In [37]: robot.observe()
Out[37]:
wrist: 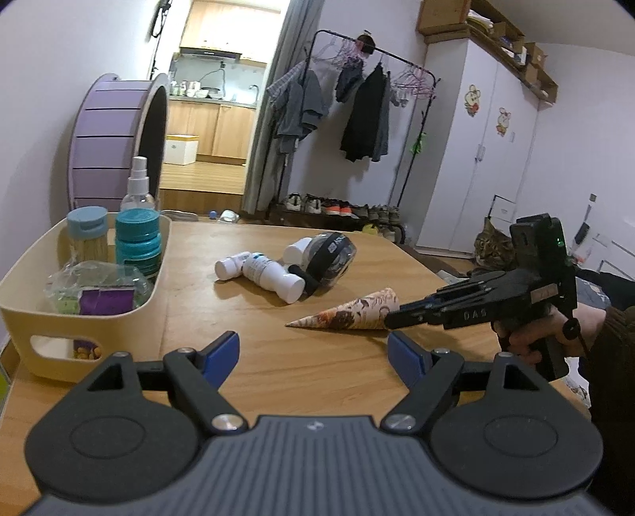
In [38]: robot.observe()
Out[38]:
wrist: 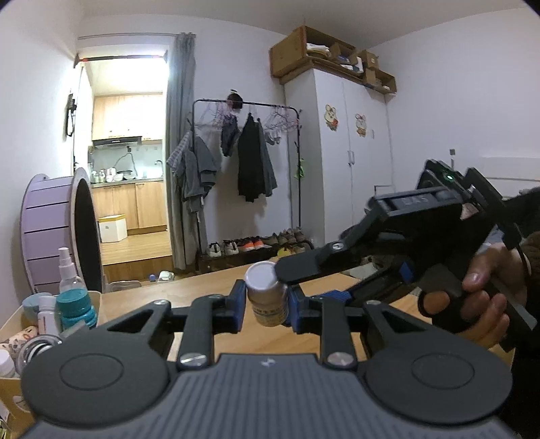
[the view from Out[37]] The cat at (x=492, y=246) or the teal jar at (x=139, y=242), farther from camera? The cat.
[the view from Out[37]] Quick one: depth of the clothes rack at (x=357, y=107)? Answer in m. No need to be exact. Approx. 1.7 m.
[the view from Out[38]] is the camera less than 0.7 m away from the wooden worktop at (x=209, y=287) Yes.
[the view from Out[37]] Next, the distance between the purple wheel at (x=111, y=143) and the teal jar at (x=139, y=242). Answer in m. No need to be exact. Approx. 0.9 m.
